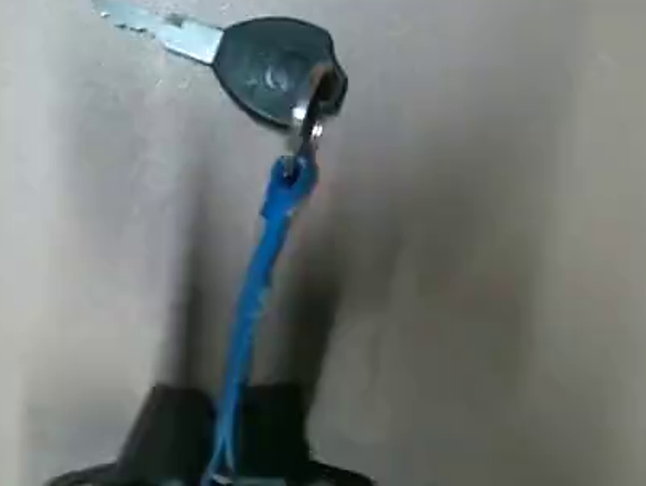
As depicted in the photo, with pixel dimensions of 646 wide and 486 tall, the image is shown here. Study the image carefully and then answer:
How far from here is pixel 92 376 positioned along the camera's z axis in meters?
0.166

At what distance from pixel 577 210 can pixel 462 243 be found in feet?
0.105

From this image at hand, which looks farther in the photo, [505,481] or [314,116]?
[505,481]

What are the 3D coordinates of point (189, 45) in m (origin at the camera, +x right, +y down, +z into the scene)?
(-0.034, -0.050, 0.154)

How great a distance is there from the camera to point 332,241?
16.6cm

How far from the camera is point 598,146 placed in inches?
6.68

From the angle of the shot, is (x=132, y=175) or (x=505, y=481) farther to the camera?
(x=505, y=481)

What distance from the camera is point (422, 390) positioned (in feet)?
0.576

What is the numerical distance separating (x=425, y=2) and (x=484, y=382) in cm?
10.3

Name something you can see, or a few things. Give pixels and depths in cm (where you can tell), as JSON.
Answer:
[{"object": "metal ring", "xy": [306, 119]}, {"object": "key", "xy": [271, 69], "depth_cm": 15.0}, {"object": "blue strap", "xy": [255, 284]}]

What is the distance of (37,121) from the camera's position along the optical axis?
0.503ft

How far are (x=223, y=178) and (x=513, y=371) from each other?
9.6cm

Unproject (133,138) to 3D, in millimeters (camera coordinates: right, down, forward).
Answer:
(-49, -27, 157)

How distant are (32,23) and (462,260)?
12.8 centimetres

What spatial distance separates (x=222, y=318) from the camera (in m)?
0.166

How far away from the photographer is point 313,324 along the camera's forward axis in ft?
0.556

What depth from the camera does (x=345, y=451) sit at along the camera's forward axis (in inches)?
6.93
